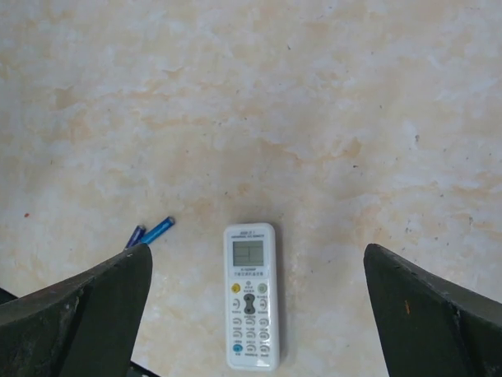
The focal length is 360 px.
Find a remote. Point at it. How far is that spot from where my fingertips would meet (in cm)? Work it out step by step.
Where the fingertips would meet: at (257, 249), depth ≈ 14.9 cm
Remote: at (248, 238), depth ≈ 32.8 cm
Forward = object depth - fingertip depth = 32.8 - 14.9 = 17.9 cm
Right of the fingertips ≈ -1.3 cm
Down from the fingertips ≈ 1.5 cm
Total distance = sqrt(forward^2 + right^2 + down^2) = sqrt(17.9^2 + (-1.3)^2 + 1.5^2) = 18.0 cm
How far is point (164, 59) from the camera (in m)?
0.400
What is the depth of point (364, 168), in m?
0.329
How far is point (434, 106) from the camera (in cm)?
31.9
